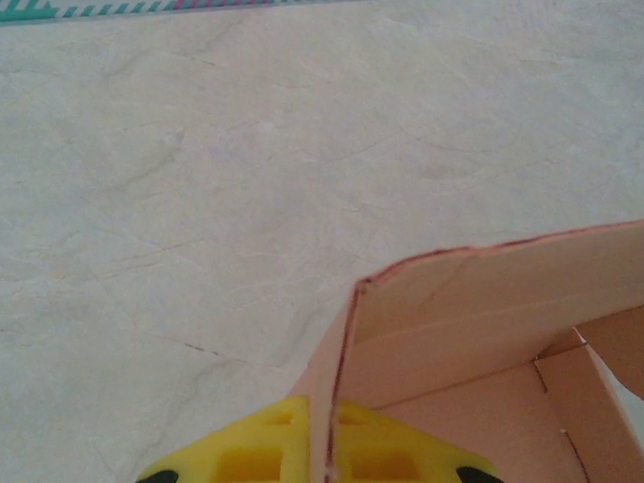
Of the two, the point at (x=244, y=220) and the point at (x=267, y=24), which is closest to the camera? the point at (x=244, y=220)
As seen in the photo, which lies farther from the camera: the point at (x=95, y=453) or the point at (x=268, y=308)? the point at (x=268, y=308)
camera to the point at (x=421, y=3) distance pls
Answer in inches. ~15.6 in
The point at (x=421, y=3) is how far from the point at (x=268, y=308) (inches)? ~12.4 in
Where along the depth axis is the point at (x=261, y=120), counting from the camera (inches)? ~11.7 in
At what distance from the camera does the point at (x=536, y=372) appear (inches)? ~9.5 in
